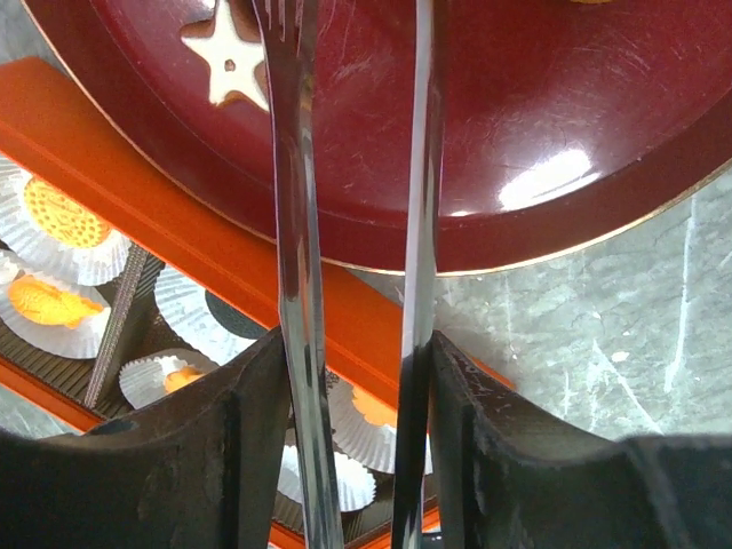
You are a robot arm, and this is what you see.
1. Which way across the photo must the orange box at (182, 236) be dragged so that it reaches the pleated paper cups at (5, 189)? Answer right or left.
left
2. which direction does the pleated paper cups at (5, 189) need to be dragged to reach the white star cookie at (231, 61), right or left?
right
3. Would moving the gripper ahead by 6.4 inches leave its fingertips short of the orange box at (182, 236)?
nope
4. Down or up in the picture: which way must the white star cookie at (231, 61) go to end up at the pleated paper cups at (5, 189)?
down
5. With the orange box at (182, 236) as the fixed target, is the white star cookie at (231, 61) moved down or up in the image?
down
